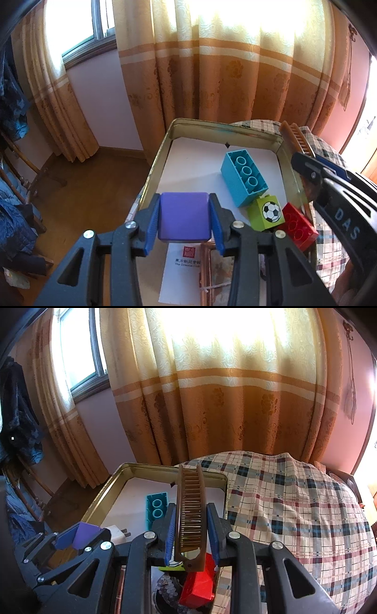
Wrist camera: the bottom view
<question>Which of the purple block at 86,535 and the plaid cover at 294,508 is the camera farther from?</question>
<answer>It's the plaid cover.</answer>
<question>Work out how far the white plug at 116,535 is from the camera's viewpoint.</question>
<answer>Close to 167 mm.</answer>
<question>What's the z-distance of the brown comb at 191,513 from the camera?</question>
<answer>112 mm, roughly.</answer>
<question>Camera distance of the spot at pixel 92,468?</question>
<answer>Approximately 1045 mm.</answer>
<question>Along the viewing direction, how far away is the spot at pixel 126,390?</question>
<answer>483 mm, roughly.</answer>
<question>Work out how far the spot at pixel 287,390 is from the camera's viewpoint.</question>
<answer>395 mm or so.</answer>
